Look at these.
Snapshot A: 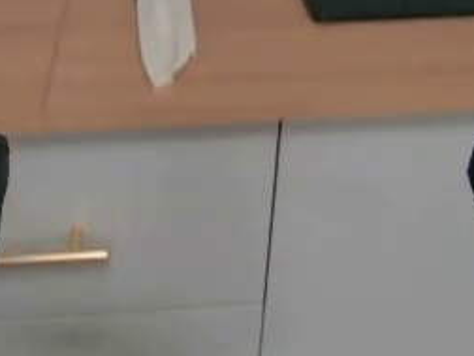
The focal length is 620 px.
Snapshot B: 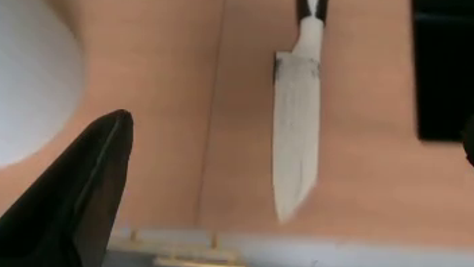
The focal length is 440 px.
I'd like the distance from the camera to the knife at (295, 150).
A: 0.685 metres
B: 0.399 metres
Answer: B
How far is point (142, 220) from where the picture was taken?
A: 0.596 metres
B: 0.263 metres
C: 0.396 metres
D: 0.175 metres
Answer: C
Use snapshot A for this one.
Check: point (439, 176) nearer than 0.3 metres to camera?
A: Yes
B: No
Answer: B
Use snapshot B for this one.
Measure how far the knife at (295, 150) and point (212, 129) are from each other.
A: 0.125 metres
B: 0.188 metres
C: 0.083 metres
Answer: C
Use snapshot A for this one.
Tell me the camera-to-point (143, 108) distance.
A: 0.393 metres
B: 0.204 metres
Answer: A
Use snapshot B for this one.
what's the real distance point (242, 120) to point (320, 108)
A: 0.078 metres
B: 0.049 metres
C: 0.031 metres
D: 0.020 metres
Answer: A
